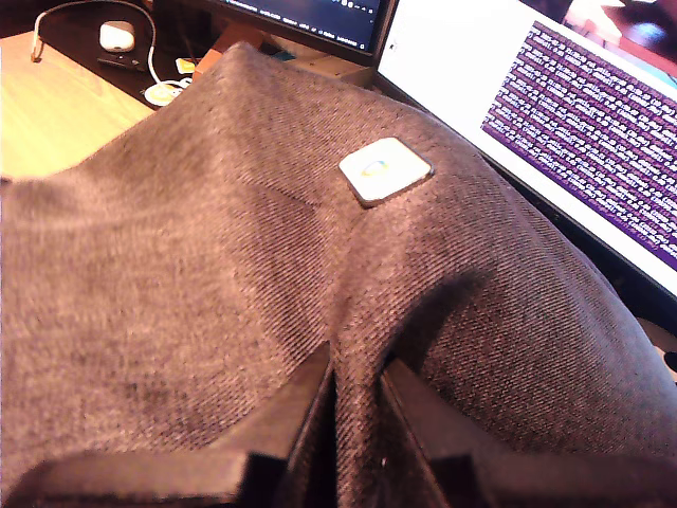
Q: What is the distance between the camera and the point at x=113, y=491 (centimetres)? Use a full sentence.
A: The point at x=113, y=491 appears at a camera distance of 5.3cm.
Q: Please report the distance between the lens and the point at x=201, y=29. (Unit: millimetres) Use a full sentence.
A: The range from the camera to the point at x=201, y=29 is 741mm.
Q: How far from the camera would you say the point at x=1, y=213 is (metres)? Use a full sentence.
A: Relative to the camera, the point at x=1, y=213 sits at a depth of 0.190m.
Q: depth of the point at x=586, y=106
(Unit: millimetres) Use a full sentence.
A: From where the picture was taken, the point at x=586, y=106 is about 432mm away.
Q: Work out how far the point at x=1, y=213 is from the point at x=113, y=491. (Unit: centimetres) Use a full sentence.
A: The direct distance between the point at x=1, y=213 and the point at x=113, y=491 works out to 18.1cm.
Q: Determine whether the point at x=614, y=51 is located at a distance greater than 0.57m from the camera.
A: No
